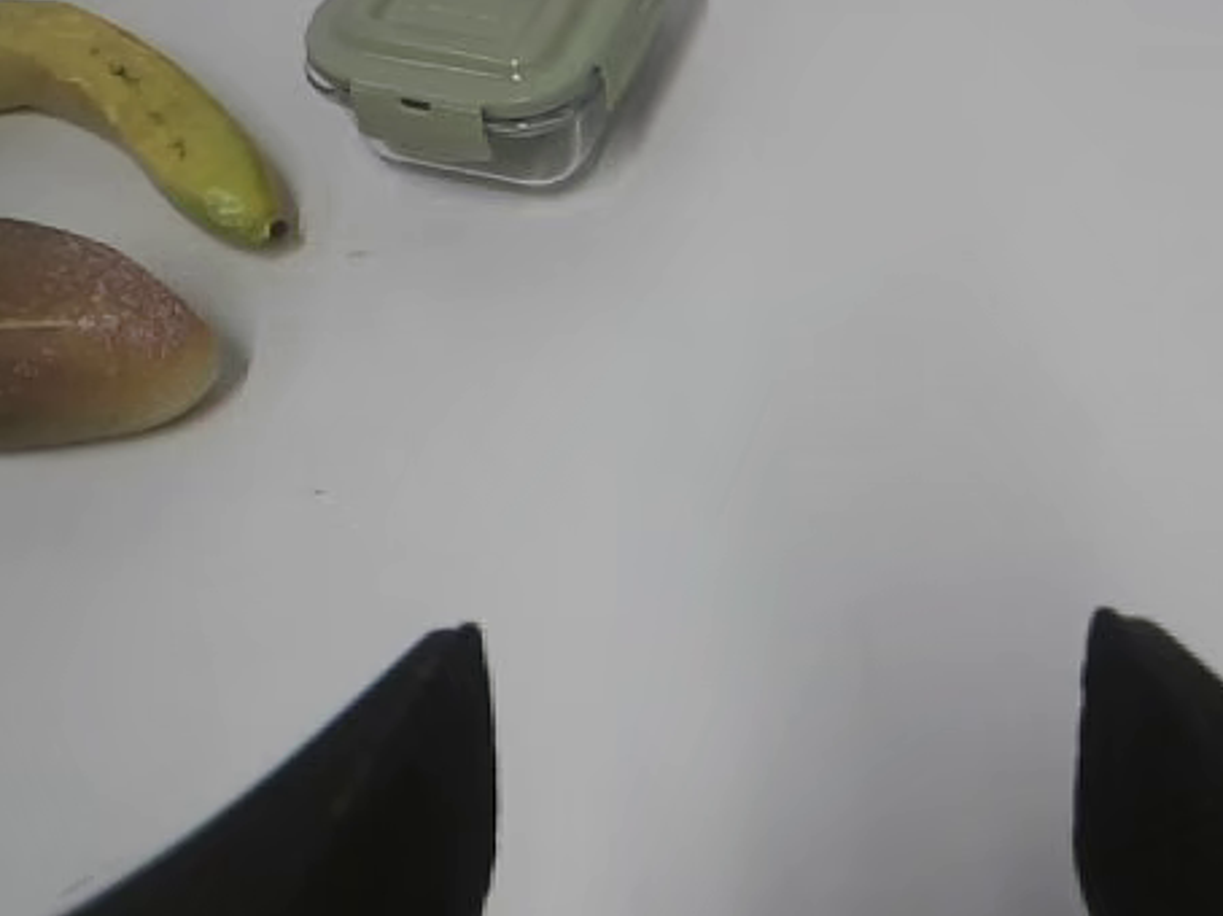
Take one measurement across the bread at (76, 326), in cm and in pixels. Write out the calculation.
Actual size ≈ 6.2 cm
Edge pixels: (76, 235), (76, 445)
Size in the image = 445 - 235 = 210 px
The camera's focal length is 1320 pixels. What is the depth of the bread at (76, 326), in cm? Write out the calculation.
Distance = focal length × actual size / size in the image = 1320 × 6.2 / 210 = 39.0 cm
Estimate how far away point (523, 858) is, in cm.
34.1
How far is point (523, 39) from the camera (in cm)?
43.4
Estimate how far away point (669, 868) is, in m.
0.339
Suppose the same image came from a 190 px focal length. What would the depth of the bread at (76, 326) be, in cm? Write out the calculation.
Distance = focal length × actual size / size in the image = 190 × 6.2 / 210 = 5.6 cm
